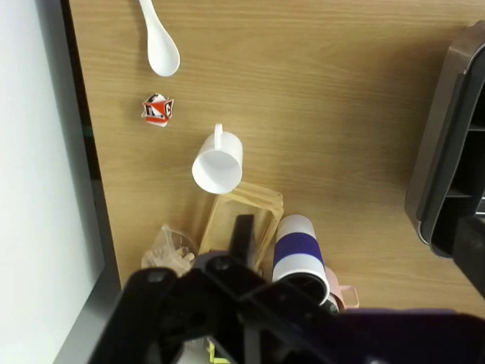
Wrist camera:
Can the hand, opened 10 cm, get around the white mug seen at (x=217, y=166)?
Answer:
Yes
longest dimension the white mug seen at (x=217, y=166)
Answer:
10.0 cm
